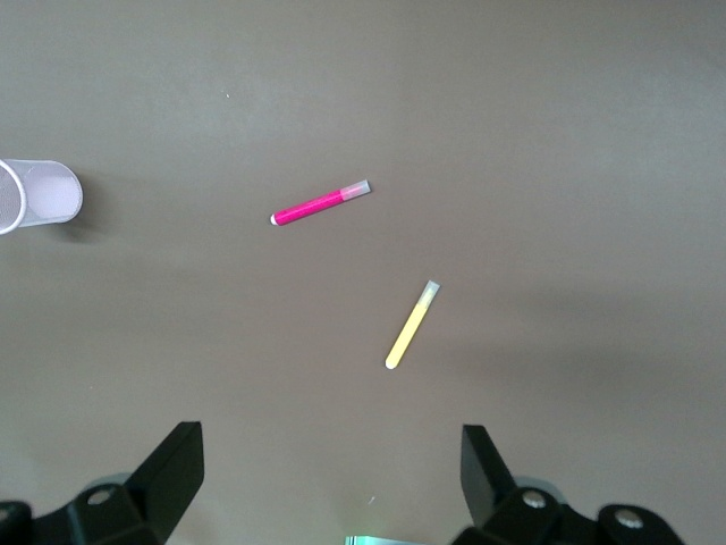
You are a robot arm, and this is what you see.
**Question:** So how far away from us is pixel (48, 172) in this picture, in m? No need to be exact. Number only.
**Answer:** 0.54

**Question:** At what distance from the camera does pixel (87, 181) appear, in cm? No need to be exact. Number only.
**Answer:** 59

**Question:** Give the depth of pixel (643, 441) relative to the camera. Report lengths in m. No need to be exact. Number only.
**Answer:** 0.60

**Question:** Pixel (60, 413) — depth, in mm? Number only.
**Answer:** 670

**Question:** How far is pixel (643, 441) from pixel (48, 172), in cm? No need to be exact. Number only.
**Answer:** 85

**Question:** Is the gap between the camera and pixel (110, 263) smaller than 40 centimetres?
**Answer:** nope

